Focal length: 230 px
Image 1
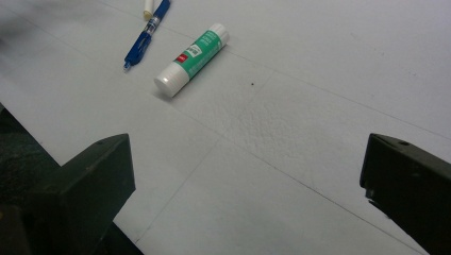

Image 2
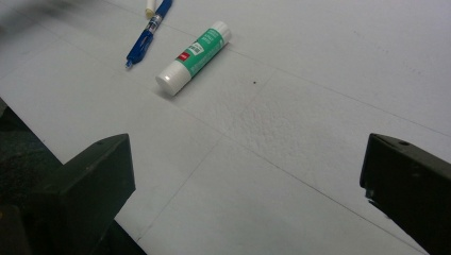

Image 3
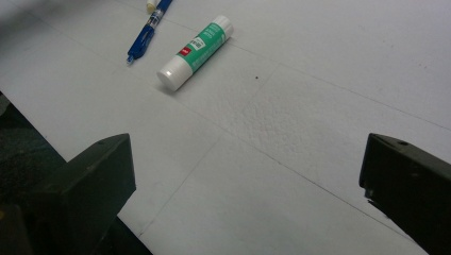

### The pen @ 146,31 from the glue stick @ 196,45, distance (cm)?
9.2 cm

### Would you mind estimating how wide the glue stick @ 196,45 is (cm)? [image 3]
2.4 cm

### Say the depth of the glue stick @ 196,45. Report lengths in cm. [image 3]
23.3 cm

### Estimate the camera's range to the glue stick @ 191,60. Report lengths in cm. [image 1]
23.4 cm

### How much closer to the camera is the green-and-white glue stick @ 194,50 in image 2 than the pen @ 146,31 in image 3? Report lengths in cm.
4.9 cm

